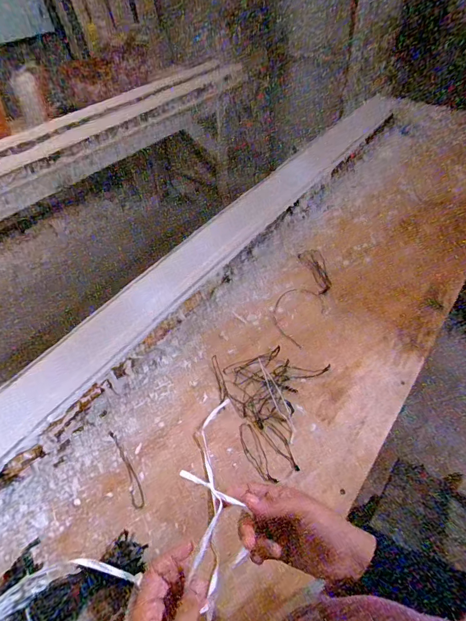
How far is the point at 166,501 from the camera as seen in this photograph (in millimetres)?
539

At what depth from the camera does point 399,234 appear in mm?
892

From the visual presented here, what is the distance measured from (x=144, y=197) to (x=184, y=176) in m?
0.291

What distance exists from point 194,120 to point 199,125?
0.034 metres

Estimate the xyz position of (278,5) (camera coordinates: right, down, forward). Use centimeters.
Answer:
(18.1, -121.3, 141.2)

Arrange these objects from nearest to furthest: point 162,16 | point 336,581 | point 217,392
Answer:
point 336,581 < point 217,392 < point 162,16

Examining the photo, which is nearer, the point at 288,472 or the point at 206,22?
the point at 288,472

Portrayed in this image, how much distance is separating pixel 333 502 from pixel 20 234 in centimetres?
215.8

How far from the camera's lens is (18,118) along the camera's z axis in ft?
4.904

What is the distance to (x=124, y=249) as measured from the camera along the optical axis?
91.48 inches

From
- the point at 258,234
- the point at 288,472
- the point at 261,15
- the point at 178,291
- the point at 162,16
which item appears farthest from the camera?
the point at 162,16

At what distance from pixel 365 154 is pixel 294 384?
2.741 feet

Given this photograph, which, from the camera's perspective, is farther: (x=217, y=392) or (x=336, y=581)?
(x=217, y=392)

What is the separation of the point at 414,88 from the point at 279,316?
746 millimetres

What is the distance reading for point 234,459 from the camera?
1.881 ft

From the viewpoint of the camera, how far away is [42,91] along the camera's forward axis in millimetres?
1561

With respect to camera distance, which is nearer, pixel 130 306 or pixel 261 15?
pixel 130 306

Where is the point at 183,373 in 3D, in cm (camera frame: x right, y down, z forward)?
(-9.6, 12.1, 68.3)

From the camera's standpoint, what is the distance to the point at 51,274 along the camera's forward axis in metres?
2.163

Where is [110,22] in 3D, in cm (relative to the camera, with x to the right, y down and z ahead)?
(-59.5, -140.4, 173.1)

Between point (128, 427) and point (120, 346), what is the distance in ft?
0.481

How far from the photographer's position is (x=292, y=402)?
24.85 inches

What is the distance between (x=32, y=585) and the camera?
447 mm
